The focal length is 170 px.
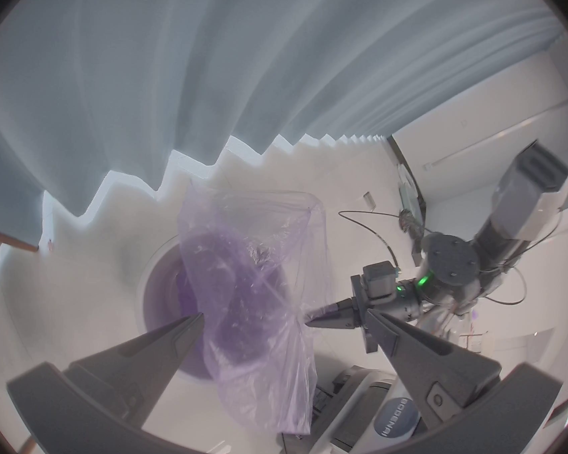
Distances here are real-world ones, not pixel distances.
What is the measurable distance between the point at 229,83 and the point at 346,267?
0.754 m

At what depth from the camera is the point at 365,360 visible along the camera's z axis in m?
0.639

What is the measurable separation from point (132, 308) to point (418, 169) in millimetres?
2719

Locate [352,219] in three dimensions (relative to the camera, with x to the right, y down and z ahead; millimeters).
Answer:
(357, -39, 870)

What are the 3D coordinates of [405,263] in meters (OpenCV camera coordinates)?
(0.962, 0.288, 1.185)

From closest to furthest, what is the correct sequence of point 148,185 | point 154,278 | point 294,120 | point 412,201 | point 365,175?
point 154,278 → point 148,185 → point 294,120 → point 365,175 → point 412,201

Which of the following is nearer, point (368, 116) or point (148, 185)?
point (148, 185)

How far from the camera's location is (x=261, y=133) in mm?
517

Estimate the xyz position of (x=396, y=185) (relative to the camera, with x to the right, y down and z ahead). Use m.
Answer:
(1.148, -0.428, 1.560)

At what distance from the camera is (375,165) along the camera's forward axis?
1354 mm

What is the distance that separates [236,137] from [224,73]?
0.309 meters

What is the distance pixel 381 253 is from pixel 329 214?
47.5 centimetres

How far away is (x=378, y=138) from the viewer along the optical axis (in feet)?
5.652

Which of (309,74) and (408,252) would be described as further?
(408,252)

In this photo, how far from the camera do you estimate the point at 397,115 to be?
108.7cm

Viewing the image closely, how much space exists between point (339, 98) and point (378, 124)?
0.890 metres

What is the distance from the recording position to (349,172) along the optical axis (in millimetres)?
1012

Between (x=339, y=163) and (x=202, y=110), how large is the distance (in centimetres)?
85.3

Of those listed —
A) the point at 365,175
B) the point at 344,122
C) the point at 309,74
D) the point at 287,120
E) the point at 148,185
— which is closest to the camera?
the point at 309,74

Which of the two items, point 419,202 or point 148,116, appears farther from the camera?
point 419,202

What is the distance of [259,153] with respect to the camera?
598mm

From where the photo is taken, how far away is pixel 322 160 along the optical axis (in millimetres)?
877

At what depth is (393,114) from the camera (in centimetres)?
100.3
